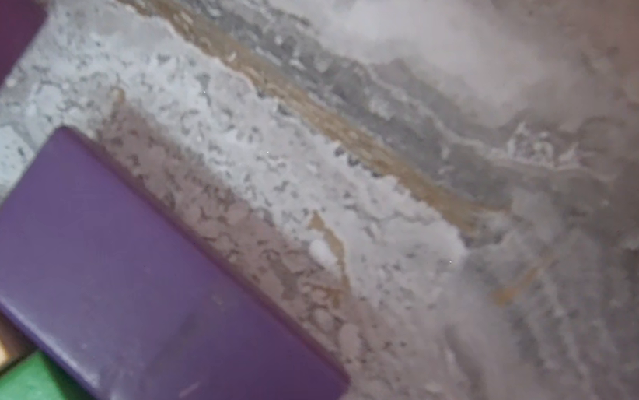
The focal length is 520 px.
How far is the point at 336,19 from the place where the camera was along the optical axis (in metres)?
0.10

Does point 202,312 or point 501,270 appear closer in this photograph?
point 202,312

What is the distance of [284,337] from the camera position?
80 mm

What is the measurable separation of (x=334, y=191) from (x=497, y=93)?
0.03m

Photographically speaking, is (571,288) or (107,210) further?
(571,288)

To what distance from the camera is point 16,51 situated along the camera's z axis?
89 millimetres

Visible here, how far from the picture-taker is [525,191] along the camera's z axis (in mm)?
102

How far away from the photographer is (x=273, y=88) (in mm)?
98

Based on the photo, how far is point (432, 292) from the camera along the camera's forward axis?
0.10 m

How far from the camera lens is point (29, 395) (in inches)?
2.95

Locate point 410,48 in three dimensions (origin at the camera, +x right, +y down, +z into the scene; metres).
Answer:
(0.014, -0.024, 0.101)

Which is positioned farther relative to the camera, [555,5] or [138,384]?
[555,5]

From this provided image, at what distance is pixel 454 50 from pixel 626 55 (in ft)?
0.09

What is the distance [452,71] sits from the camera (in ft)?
0.33

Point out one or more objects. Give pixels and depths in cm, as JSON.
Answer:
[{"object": "table", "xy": [591, 219], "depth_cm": 10.3}]

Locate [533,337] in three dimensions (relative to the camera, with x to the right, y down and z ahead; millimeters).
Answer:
(36, 23, 100)

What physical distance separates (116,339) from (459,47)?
0.07 metres
